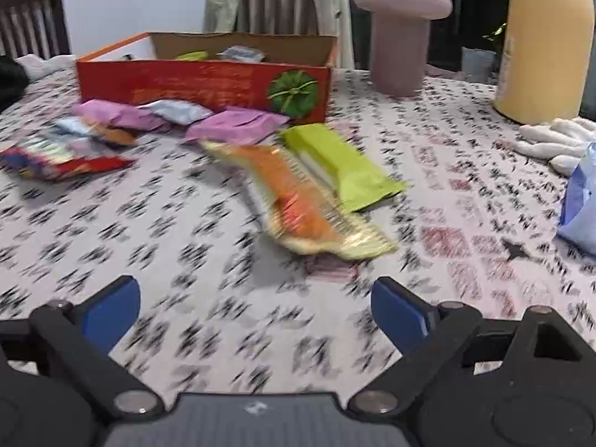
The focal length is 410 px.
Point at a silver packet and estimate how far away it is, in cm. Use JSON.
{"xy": [177, 110], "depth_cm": 41.6}
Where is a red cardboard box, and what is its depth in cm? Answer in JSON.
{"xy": [202, 88], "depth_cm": 45.4}
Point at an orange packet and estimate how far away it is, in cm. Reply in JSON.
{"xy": [301, 212], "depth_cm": 26.1}
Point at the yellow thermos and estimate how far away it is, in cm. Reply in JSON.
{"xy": [551, 20], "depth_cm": 40.4}
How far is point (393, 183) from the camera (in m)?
0.31
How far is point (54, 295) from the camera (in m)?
0.22
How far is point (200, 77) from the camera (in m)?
0.45
